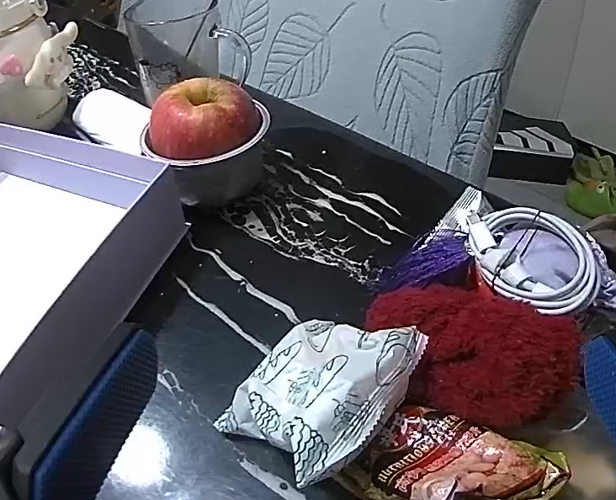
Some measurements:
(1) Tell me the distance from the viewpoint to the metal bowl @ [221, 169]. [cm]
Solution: The camera is 34.7 centimeters from the metal bowl @ [221, 169].
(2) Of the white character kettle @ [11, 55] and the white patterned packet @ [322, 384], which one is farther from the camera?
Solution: Probably the white character kettle.
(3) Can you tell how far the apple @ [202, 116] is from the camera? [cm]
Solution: 33.1 centimeters.
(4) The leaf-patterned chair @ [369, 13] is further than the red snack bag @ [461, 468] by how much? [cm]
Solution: It's 31.7 centimeters farther away.
